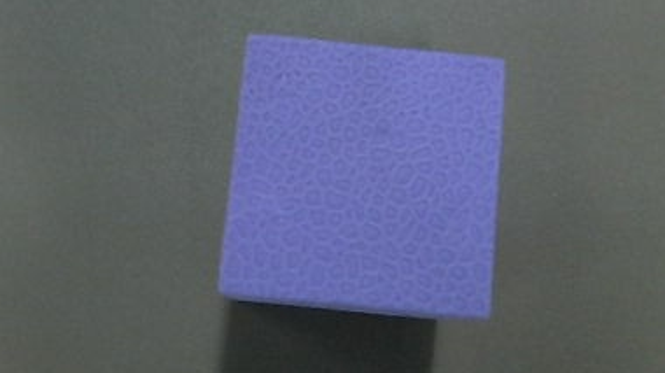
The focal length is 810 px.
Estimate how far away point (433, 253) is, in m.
0.180
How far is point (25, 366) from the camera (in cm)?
23.6
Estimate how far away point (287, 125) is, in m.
0.185
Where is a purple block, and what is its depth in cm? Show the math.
Location: (363, 184)
Edges: (232, 165), (495, 191)
Apparent size = √((495 - 232)² + (191 - 165)²) = 264 px
Actual size ≈ 6.0 cm
Depth = focal length · actual size / apparent size = 810 · 6.0 / 264 = 18.4 cm
